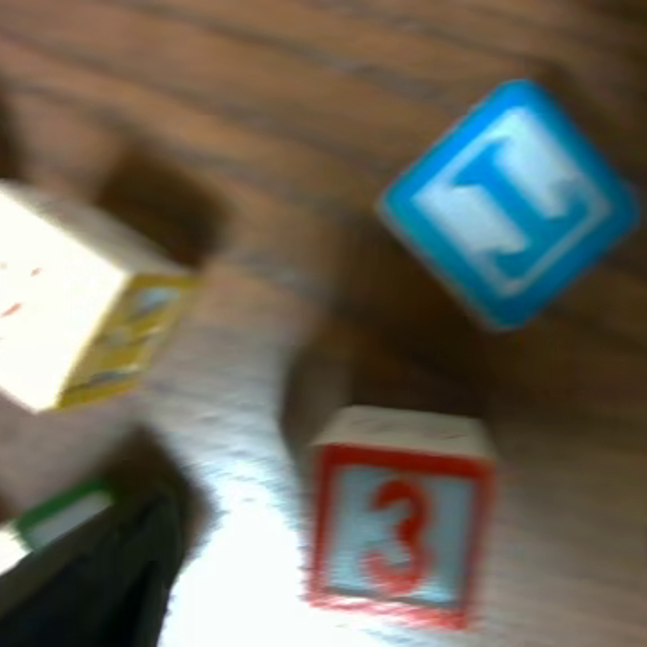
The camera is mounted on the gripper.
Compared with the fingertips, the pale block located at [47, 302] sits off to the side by 5.9 cm left.
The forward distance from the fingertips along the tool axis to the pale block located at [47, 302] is 1.7 cm.
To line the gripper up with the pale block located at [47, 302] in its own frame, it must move 3.4 cm up.
